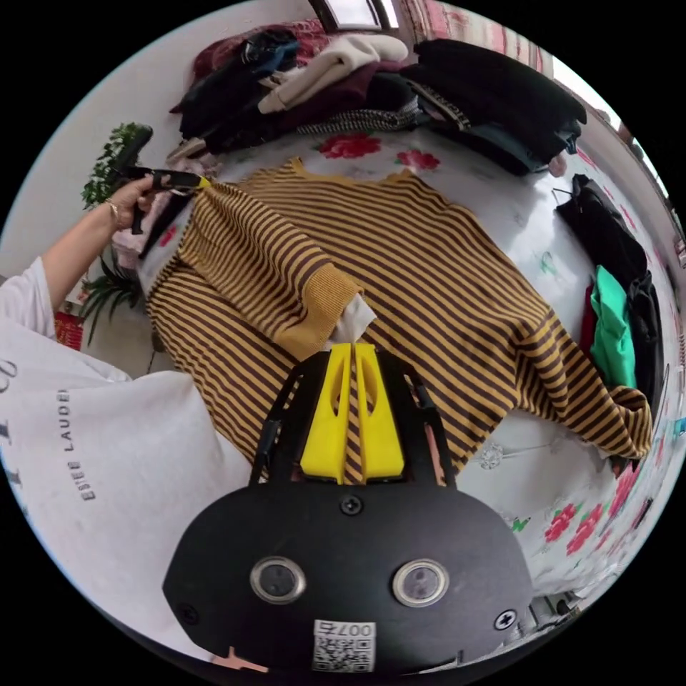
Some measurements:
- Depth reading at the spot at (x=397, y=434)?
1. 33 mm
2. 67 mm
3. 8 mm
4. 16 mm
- 2. 67 mm
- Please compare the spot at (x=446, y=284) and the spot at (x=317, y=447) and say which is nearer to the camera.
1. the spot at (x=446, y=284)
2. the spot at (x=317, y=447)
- 2. the spot at (x=317, y=447)
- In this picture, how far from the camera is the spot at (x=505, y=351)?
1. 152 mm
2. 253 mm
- 1. 152 mm
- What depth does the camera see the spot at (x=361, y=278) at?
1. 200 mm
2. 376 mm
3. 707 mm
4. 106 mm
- 1. 200 mm
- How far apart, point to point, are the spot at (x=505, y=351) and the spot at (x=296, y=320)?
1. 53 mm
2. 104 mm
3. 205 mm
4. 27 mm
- 3. 205 mm
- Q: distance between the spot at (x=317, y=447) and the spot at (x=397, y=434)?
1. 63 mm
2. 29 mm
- 2. 29 mm
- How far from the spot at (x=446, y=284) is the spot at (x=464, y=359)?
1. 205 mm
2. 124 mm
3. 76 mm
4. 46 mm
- 3. 76 mm
